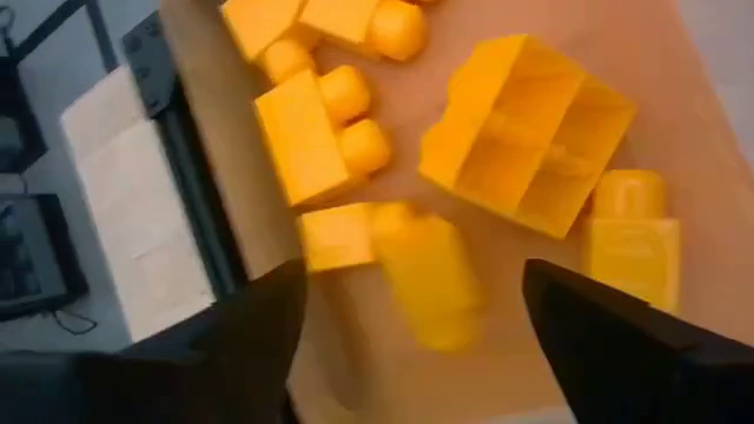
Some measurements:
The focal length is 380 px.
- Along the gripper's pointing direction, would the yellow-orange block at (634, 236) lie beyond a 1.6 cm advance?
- Yes
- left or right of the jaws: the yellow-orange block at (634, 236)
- That's right.
